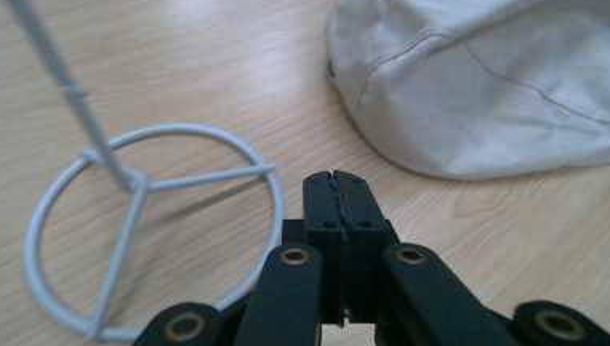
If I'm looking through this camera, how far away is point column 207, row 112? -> About 25 cm.
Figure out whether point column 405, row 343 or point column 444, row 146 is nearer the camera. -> The closer one is point column 405, row 343.
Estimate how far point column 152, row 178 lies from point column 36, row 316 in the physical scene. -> ~9 cm
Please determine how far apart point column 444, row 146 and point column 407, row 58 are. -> About 6 cm, straight-line.
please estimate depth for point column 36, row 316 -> Somewhere near 16 cm.
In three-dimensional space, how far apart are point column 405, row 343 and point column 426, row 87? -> approx 17 cm
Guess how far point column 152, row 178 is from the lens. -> Its depth is about 21 cm.
